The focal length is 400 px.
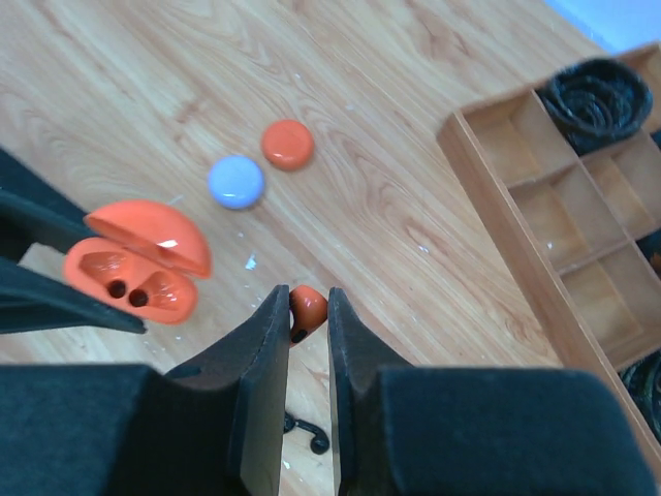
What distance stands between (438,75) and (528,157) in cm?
13.2

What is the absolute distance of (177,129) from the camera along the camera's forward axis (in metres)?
0.390

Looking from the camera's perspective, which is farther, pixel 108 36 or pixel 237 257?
pixel 108 36

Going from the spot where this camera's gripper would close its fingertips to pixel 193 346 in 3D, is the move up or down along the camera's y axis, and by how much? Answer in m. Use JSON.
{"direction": "down", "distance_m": 0.065}

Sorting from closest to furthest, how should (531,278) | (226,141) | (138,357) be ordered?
1. (138,357)
2. (531,278)
3. (226,141)

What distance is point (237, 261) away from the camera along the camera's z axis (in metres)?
0.358

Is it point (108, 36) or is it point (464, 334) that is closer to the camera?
point (464, 334)

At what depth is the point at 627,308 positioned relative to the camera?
0.377 m

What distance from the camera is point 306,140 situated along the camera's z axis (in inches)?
14.85

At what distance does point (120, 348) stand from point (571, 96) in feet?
1.542

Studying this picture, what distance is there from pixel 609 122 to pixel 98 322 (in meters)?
0.461

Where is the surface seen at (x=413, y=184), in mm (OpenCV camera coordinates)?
(85, -60, 398)

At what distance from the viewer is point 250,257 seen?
360 millimetres

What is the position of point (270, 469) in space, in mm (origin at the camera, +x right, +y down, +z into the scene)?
(-12, 48, 86)

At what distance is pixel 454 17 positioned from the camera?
47.0cm

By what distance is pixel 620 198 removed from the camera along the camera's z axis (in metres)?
0.413

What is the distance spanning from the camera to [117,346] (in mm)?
327

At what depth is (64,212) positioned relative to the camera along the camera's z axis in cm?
15.5

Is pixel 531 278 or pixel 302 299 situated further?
pixel 531 278

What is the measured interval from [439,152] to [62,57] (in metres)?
0.394

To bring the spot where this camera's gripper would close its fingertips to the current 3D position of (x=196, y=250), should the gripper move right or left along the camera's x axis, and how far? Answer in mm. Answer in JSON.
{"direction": "left", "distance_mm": 42}

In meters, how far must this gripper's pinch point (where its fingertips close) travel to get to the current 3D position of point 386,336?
0.219

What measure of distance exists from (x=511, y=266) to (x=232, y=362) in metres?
0.353

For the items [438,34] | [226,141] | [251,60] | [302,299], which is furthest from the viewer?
[438,34]

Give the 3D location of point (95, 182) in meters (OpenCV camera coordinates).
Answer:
(-0.213, -0.058, 0.366)

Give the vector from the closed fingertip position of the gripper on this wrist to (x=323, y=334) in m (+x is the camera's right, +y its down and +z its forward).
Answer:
(0.003, 0.057, 0.198)

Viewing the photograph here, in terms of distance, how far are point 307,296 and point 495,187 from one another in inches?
10.77
